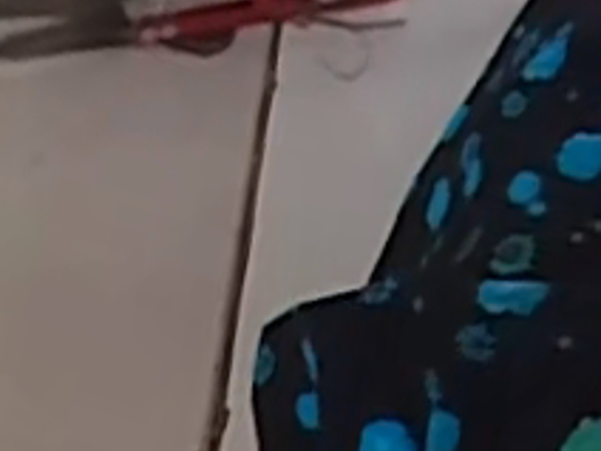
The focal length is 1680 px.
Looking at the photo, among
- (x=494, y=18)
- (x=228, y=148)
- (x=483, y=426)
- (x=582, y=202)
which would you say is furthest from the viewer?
(x=494, y=18)

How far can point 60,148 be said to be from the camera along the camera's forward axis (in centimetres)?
37.9

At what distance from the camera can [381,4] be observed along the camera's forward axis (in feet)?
1.358

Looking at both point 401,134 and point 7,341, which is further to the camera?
point 401,134

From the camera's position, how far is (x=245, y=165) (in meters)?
0.381

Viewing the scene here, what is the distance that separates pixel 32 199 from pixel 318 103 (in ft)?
0.231

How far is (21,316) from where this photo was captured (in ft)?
1.139

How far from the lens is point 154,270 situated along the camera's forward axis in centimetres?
36.0

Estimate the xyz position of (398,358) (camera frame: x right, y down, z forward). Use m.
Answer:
(0.015, 0.021, 0.261)

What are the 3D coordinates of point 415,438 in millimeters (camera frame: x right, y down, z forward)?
(17, 33, 258)

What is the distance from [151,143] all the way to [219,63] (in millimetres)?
31

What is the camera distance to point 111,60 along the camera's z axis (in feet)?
1.288

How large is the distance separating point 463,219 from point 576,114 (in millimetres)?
28

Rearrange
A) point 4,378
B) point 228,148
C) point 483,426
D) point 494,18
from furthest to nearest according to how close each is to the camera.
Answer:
point 494,18
point 228,148
point 4,378
point 483,426

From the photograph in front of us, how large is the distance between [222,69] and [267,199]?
4.1 centimetres

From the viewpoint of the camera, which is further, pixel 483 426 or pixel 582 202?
pixel 582 202

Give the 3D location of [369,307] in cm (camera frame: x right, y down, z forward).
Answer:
(1.1, 1.3, 27.0)

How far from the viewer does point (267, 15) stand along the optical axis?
0.405 metres

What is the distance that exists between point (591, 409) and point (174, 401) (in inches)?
4.51

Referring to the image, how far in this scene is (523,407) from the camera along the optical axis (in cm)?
25.1

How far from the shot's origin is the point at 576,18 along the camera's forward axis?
31.8 cm

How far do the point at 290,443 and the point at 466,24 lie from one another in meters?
0.178

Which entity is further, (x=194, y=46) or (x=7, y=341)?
(x=194, y=46)
